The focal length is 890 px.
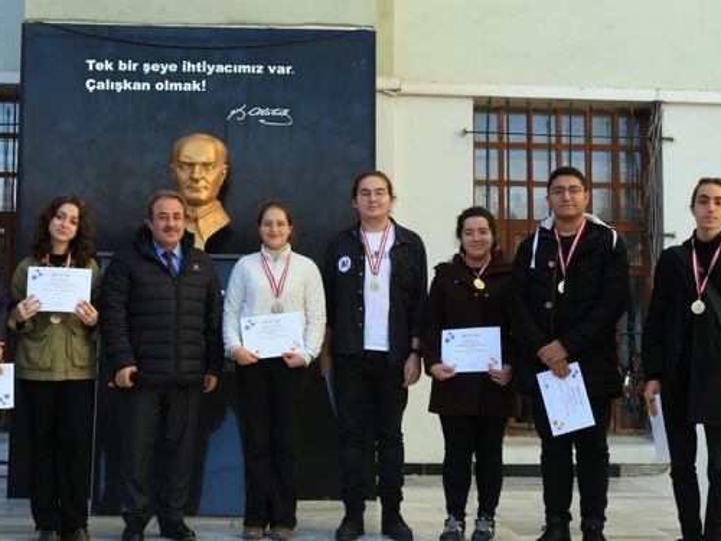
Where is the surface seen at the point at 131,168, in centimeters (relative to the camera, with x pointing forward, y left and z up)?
(576, 149, 67)

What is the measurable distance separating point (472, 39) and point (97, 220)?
348 cm

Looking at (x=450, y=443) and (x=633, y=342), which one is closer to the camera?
(x=450, y=443)

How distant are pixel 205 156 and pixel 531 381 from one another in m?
2.51

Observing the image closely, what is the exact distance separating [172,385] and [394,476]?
121cm

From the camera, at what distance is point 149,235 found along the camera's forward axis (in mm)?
4499

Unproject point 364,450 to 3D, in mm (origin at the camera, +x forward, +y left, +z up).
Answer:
(4572, -18, -926)

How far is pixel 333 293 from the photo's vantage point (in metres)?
4.67

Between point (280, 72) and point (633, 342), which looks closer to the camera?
point (280, 72)

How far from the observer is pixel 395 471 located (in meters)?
4.51

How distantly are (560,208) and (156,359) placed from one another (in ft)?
6.92

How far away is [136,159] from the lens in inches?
227

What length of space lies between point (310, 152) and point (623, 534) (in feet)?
9.78

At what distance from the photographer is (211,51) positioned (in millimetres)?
5798

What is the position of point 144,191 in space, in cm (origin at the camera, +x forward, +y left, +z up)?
(577, 141, 52)

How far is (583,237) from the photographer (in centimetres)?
436

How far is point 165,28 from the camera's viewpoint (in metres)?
5.79

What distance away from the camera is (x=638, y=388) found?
7.51 metres

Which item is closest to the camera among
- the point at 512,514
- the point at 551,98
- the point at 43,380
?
the point at 43,380

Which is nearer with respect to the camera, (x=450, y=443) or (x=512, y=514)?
(x=450, y=443)

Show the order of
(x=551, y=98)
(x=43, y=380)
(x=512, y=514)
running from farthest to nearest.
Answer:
(x=551, y=98), (x=512, y=514), (x=43, y=380)

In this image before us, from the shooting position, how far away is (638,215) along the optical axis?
7618 millimetres

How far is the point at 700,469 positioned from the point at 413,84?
3902 mm
